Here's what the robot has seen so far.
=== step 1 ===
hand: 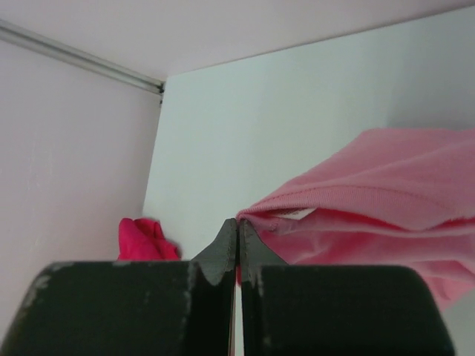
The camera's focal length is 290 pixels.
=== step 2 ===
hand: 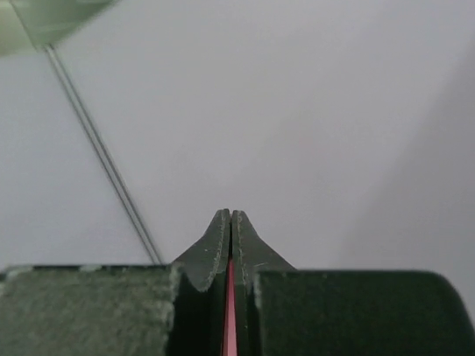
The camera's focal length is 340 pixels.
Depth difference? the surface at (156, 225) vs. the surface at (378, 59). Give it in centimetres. around 47.4 cm
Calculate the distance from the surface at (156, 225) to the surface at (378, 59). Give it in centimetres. around 75.2 cm
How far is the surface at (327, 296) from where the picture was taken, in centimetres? around 3.6 cm
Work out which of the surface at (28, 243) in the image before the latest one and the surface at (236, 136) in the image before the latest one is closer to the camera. the surface at (236, 136) in the image before the latest one
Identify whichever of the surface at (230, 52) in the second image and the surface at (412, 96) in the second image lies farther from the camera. the surface at (230, 52) in the second image
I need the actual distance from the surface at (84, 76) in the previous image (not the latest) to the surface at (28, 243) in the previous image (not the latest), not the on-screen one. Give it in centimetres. around 38.6 cm
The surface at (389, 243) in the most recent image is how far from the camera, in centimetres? around 72.8 cm
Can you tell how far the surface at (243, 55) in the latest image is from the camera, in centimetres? around 65.7 cm
